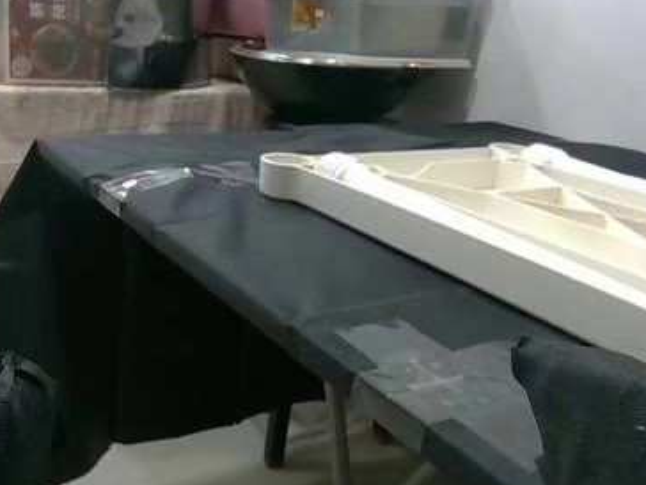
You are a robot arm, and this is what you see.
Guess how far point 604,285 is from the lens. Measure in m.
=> About 0.49 metres.
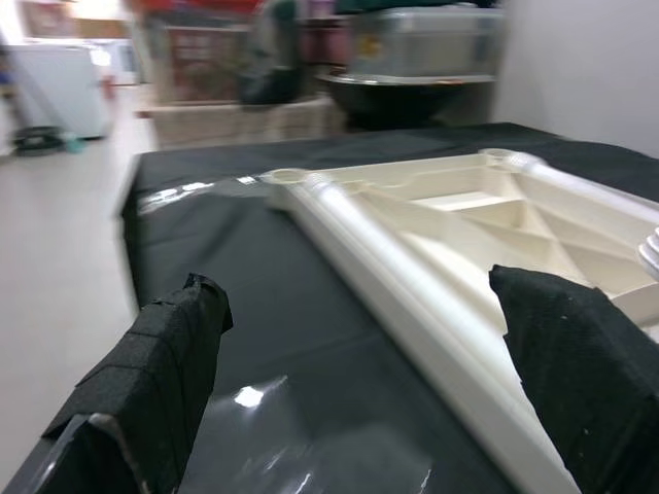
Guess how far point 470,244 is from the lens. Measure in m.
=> About 0.40 metres.
